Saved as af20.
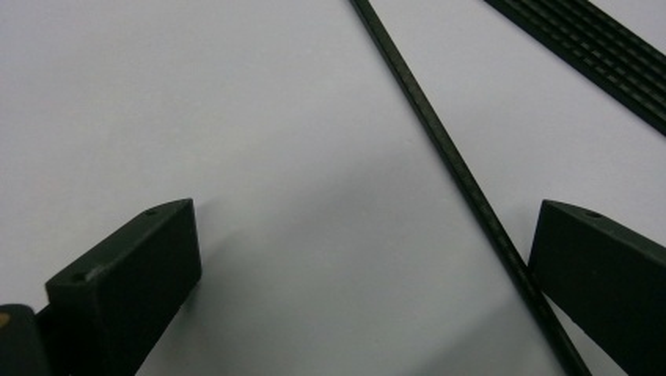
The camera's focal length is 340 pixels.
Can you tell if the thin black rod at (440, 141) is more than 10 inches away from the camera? No.
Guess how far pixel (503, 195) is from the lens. I'd say 4.2 inches.
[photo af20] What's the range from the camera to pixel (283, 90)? Depth: 4.8 inches.
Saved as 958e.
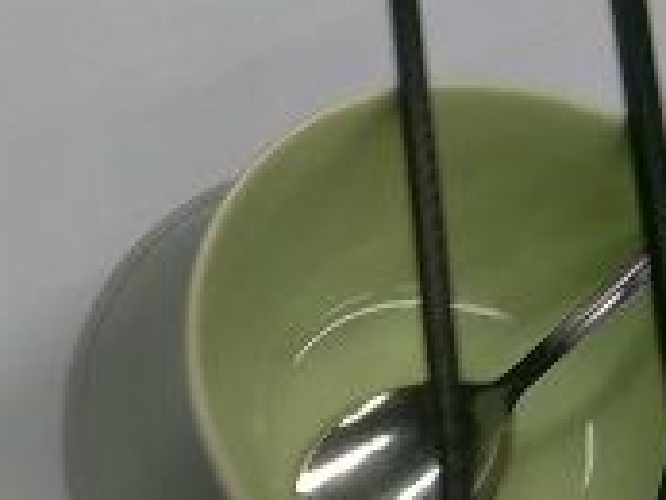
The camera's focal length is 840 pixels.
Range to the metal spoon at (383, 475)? 7.0 inches.
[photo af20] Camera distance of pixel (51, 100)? Around 4.8 inches.
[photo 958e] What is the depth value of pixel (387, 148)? 7.4 inches or so.
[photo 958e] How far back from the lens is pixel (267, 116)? It's about 10.3 inches away.
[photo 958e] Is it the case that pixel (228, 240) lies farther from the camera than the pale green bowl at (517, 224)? No.
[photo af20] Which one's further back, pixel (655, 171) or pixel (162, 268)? The more distant is pixel (655, 171).
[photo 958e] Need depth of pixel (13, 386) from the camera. I'd say 7.9 inches.
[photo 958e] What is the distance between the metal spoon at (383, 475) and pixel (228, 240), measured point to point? Straight line: 2.4 inches.
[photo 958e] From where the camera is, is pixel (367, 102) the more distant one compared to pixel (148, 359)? No.
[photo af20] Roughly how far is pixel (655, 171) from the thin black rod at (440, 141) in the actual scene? It's about 2.7 inches.
